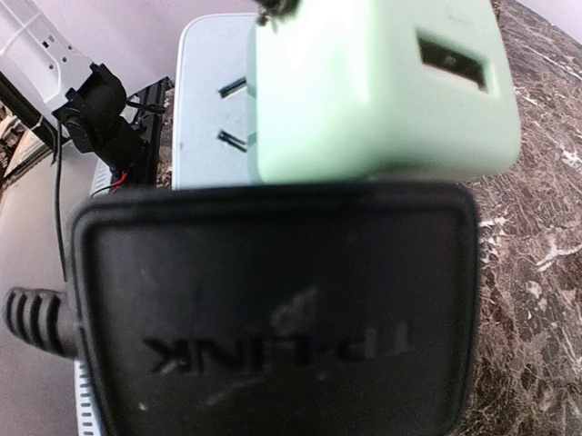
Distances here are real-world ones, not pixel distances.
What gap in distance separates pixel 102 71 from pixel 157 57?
0.23 m

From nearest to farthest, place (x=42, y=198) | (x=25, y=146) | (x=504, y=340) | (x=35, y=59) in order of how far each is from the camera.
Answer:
1. (x=504, y=340)
2. (x=35, y=59)
3. (x=42, y=198)
4. (x=25, y=146)

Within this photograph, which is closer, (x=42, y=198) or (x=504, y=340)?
(x=504, y=340)

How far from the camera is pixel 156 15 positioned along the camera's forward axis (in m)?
0.43

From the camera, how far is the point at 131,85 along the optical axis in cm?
53.5

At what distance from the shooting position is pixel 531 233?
0.21m

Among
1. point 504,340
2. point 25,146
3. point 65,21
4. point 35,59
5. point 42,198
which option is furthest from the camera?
point 25,146

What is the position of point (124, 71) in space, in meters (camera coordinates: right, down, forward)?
(-0.307, -0.286, 0.506)

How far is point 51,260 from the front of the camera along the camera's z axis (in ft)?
1.24

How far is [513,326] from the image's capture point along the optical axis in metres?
0.18

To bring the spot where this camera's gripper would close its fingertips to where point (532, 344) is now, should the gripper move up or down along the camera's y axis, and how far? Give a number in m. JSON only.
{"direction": "down", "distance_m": 0.044}

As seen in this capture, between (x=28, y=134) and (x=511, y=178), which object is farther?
(x=28, y=134)

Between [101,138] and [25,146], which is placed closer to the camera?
[101,138]

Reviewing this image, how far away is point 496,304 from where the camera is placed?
0.640 ft

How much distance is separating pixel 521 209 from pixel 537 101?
16.7 centimetres

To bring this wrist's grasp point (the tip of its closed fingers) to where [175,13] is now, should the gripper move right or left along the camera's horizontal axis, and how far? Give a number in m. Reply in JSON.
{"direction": "left", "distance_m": 0.184}

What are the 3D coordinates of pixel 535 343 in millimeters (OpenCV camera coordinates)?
(192, 95, 169)

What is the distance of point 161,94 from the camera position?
1.641 feet

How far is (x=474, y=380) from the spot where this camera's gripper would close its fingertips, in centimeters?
17.3

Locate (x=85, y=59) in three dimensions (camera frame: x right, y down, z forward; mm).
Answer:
(-230, -185, 280)

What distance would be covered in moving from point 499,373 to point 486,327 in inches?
1.50

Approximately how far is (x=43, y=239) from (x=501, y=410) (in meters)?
0.62

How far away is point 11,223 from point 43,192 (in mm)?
120

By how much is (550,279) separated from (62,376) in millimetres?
507

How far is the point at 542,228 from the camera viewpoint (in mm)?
207

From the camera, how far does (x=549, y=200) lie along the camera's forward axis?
215 millimetres

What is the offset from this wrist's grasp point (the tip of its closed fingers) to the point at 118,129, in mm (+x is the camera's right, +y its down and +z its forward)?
(-214, -168, 264)
